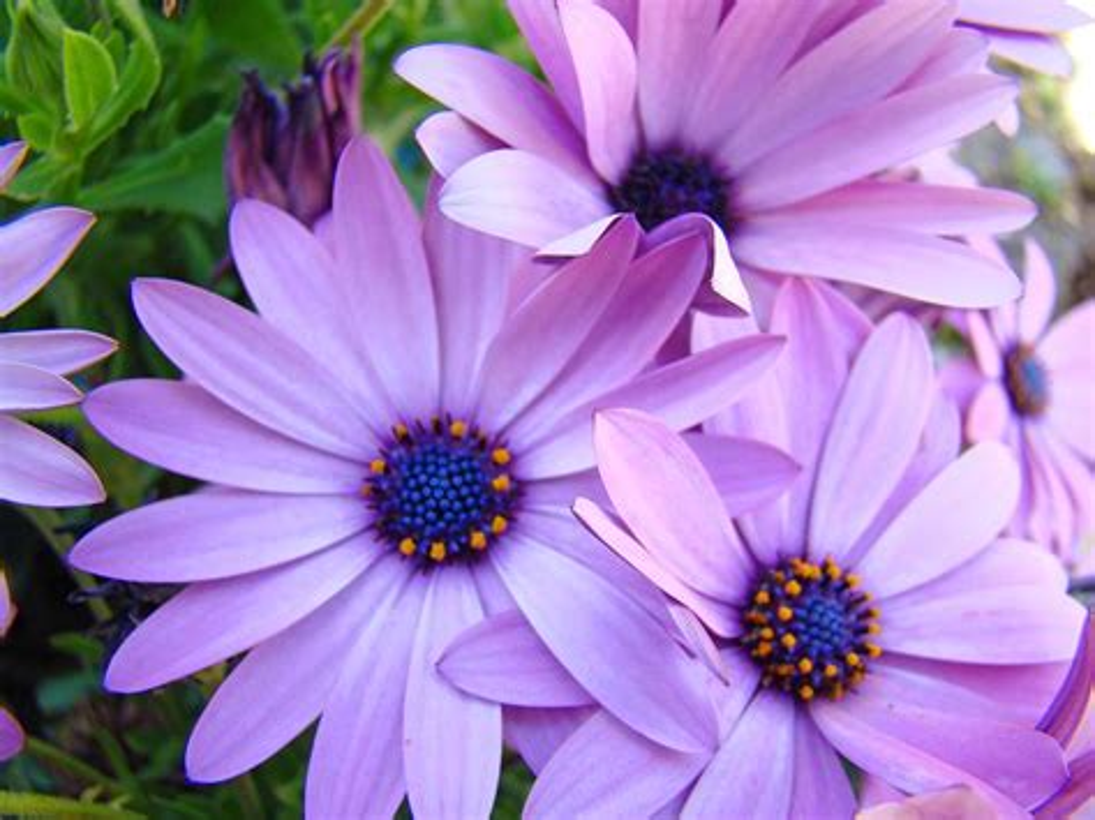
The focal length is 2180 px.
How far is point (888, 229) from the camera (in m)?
0.21
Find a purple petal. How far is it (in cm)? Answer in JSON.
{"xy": [218, 537], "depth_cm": 19.7}
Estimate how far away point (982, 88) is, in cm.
20.5
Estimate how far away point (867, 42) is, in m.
0.21
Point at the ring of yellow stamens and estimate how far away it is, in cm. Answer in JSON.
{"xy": [812, 629], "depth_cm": 20.9}
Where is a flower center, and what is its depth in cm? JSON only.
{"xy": [442, 490], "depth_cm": 21.6}
